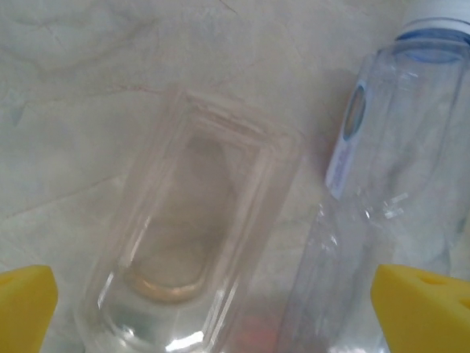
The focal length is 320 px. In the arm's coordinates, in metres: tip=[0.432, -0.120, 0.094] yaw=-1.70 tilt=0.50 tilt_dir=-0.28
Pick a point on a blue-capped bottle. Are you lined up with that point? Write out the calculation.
Blue-capped bottle: pixel (397, 170)
Going straight down, the gripper lands at: (201, 235)
Gap right in the image ≈ 0.107 m
Gap up in the image ≈ 0.033 m
Image right, in the arm's axes = (cos(yaw), sin(yaw)) = (cos(-1.70), sin(-1.70)) = (-0.129, -0.992)
Image up, in the arm's axes = (-sin(yaw), cos(yaw)) = (0.992, -0.129)
Move = gap right · image right + gap up · image up = 0.107 · (-0.129, -0.992) + 0.033 · (0.992, -0.129) = (0.019, -0.110) m
Goal = tip + move = (0.432, -0.120) + (0.019, -0.110) = (0.451, -0.230) m
Length of the move = √(0.019² + (-0.110)²) = 0.112 m
Lined up (within 0.02 m)? 0.112 ≥ 0.02, so no
